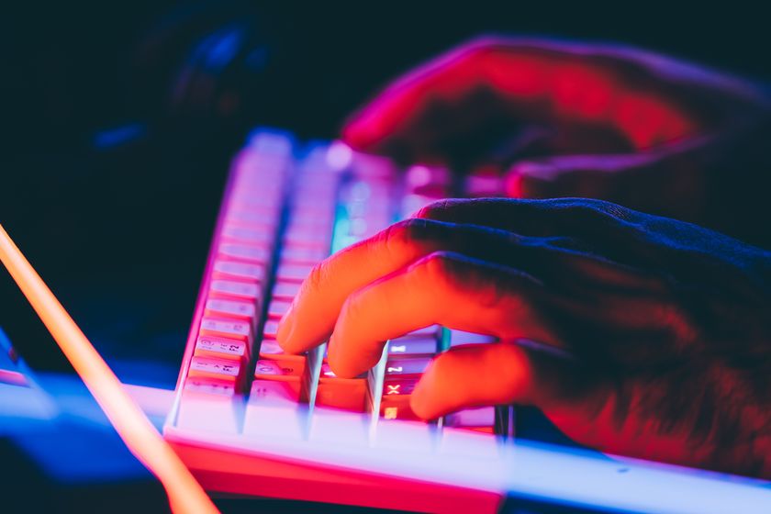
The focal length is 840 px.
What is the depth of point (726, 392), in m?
0.249
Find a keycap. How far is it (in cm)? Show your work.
Position in the image: (275, 409)
Opposite edges: (245, 435), (300, 388)
Size in pixels = √((300 - 245)² + (435 - 388)²) = 72 px
Actual size ≈ 2.1 cm
Distance from the camera = focal length · actual size / size in pixels = 840 · 2.1 / 72 = 24.5 cm
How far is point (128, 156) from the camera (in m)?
0.331
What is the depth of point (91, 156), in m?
0.323
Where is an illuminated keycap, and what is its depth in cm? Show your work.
Position in the image: (239, 271)
Opposite edges: (214, 268), (264, 273)
Size in pixels = √((264 - 214)² + (273 - 268)²) = 50 px
Actual size ≈ 1.7 cm
Distance from the camera = focal length · actual size / size in pixels = 840 · 1.7 / 50 = 28.6 cm
